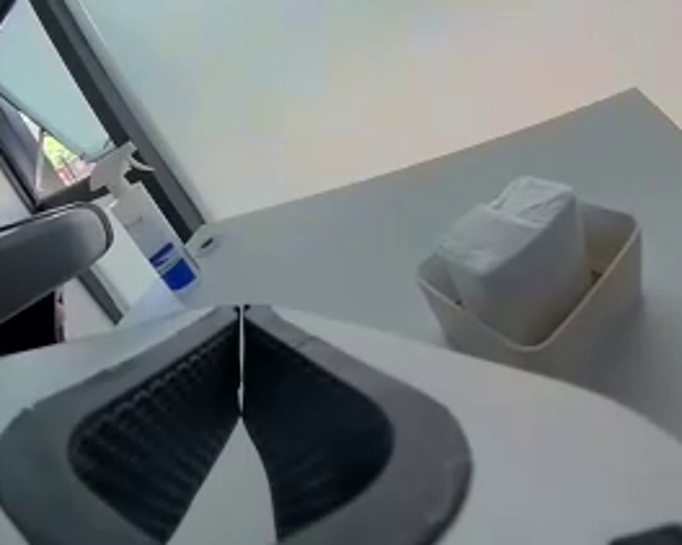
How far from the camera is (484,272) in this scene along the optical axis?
0.24m

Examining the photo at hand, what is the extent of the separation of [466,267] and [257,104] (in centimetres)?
86.6

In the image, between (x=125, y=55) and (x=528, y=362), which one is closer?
(x=528, y=362)

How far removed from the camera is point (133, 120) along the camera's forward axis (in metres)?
0.99

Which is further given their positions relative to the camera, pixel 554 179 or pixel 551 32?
pixel 551 32

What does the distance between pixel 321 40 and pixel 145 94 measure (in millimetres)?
595

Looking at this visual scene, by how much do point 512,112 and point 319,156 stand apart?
49.0 cm

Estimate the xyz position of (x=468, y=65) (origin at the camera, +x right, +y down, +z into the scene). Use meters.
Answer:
(0.296, -0.421, 0.769)

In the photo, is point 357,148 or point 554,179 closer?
point 554,179

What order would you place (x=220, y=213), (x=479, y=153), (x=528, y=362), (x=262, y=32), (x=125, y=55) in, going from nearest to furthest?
(x=528, y=362), (x=479, y=153), (x=262, y=32), (x=125, y=55), (x=220, y=213)

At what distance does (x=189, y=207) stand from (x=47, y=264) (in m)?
1.14

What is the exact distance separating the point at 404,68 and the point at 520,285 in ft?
2.35

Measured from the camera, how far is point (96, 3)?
80.4cm

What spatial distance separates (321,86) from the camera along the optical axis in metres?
0.87

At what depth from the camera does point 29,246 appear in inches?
4.78

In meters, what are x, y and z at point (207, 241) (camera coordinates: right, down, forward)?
(-0.240, -0.049, 0.699)

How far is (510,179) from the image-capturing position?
452 millimetres

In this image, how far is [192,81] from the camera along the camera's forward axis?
0.93 m

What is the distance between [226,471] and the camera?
0.34 meters

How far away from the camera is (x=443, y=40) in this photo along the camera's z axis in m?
0.74

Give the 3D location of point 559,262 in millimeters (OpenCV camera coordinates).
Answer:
(138, 0, 250)

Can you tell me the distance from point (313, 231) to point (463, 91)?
520mm

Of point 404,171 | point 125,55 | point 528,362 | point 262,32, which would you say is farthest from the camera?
point 125,55
